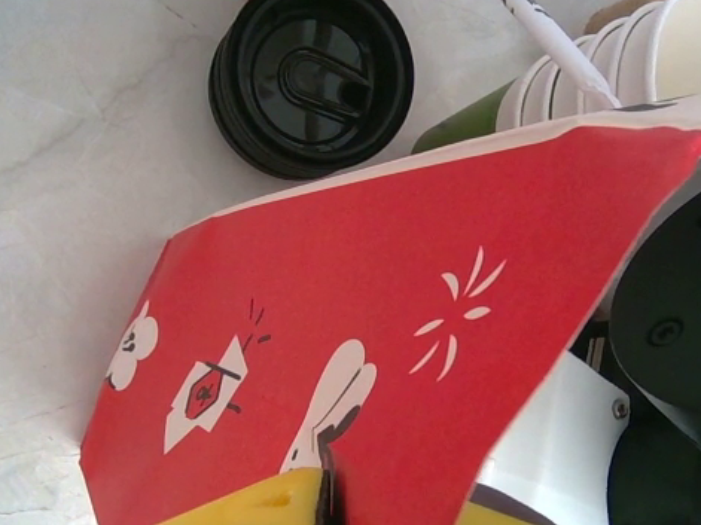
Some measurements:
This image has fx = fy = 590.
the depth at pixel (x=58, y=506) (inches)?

~10.0 inches.

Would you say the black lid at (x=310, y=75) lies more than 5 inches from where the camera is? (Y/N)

Y.

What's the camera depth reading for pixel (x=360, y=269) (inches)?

~4.3 inches.

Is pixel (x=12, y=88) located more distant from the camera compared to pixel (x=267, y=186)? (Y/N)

N.

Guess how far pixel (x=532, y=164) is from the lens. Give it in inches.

~3.3 inches.

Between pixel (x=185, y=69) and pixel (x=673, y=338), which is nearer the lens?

Pixel (x=673, y=338).

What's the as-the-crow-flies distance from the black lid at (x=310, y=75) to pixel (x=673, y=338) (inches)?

~8.9 inches.

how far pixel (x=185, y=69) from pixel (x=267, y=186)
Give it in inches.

~2.8 inches.

